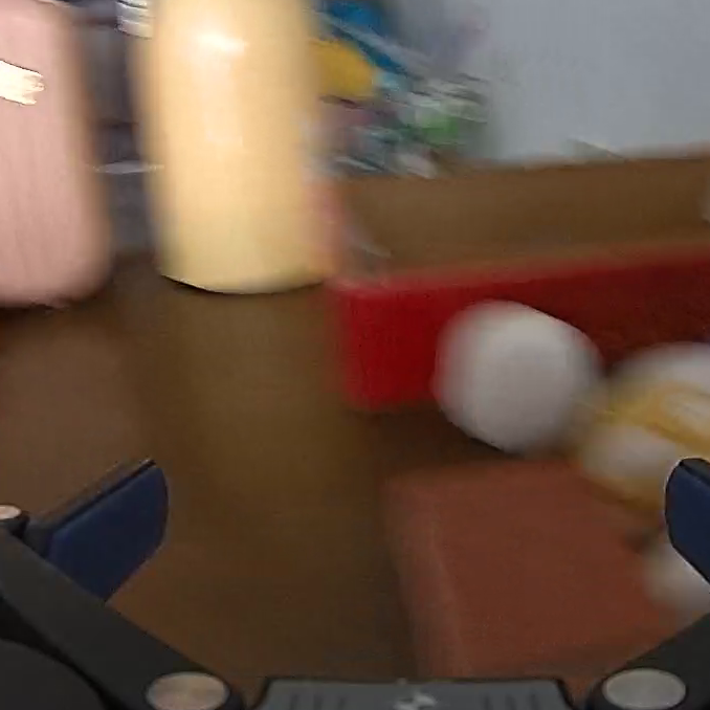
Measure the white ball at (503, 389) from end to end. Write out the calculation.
Actual size ≈ 6.3 cm
Endpoints: (479, 439), (542, 313)
Size in pixels = sqrt((542 - 479)^2 + (439 - 313)^2) = 141 px
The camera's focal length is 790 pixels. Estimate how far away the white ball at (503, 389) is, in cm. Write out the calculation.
Depth = focal length * actual size / size in pixels = 790 * 6.3 / 141 = 35.3 cm
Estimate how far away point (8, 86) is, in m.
0.49
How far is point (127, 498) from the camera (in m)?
0.12
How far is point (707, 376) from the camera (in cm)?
31.7
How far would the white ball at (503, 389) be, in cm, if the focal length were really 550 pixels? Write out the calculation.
Depth = focal length * actual size / size in pixels = 550 * 6.3 / 141 = 24.6 cm
